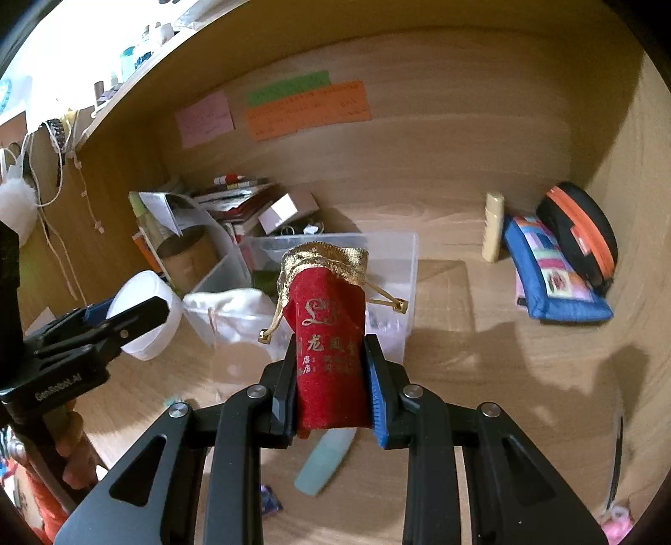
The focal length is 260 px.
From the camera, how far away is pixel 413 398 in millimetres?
71

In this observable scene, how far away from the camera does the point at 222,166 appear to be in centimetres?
43.9

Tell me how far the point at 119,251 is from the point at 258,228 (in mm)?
301

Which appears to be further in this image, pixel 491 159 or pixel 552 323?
pixel 491 159

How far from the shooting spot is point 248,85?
0.33 meters

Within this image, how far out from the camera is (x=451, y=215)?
0.37m

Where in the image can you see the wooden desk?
[482,377]

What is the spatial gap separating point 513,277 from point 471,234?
10.5 cm

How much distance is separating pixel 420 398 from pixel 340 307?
0.05 meters

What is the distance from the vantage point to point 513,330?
0.23 m

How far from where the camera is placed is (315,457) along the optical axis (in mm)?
176

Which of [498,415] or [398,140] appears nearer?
[498,415]

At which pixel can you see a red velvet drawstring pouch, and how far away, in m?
[327, 331], 0.094 m

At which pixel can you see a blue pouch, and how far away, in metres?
(553, 277), 0.199 metres

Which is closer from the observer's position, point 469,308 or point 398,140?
point 469,308

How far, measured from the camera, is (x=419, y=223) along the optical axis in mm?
397

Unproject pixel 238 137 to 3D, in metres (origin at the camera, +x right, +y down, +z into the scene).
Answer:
(-0.166, -0.253, 0.395)

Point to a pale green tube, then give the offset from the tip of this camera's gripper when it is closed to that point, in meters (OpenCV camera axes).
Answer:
(325, 463), offset (-0.006, 0.109, 0.038)

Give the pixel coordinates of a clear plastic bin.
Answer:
(402, 285)

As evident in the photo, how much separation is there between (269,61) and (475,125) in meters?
0.32

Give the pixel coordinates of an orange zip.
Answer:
(583, 235)

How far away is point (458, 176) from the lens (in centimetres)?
32.9

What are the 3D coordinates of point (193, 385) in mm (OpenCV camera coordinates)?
(-168, 130, 266)
